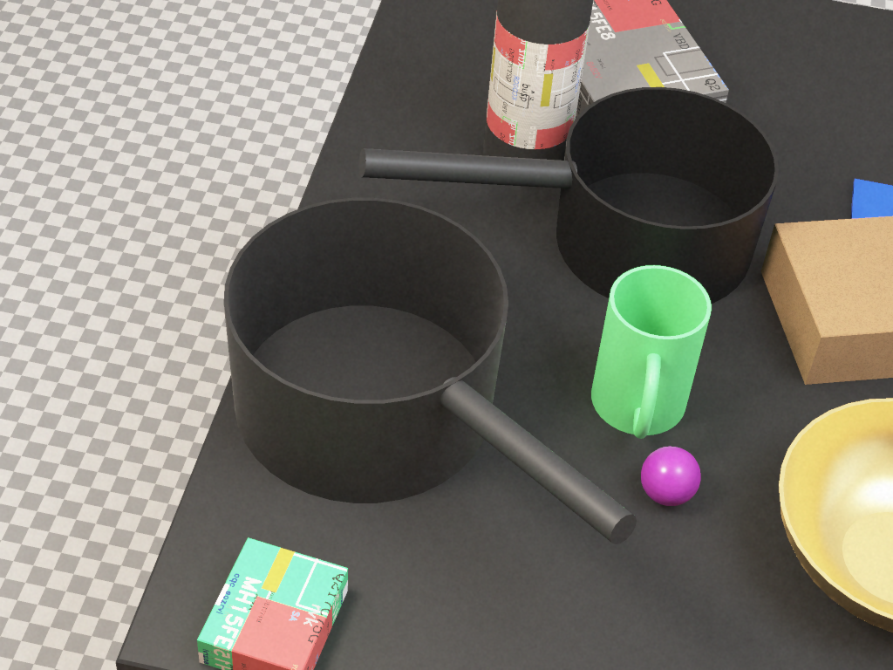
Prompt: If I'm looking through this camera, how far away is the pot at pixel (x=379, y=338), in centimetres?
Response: 126 centimetres

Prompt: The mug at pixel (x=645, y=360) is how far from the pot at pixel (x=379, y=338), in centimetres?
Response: 22 centimetres

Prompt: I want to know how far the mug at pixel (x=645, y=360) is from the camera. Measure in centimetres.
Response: 115 centimetres

